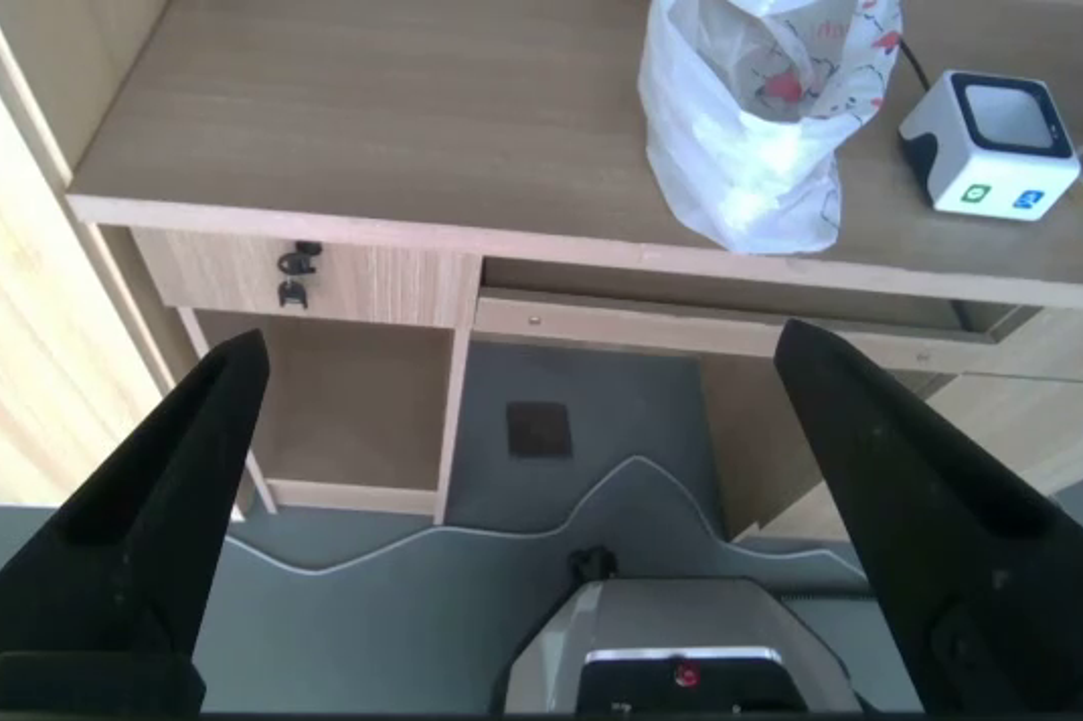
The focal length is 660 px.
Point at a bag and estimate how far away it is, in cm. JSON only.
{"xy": [766, 69], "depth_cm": 65.4}
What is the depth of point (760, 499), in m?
1.027
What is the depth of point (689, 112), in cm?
48.4
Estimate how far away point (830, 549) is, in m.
1.151
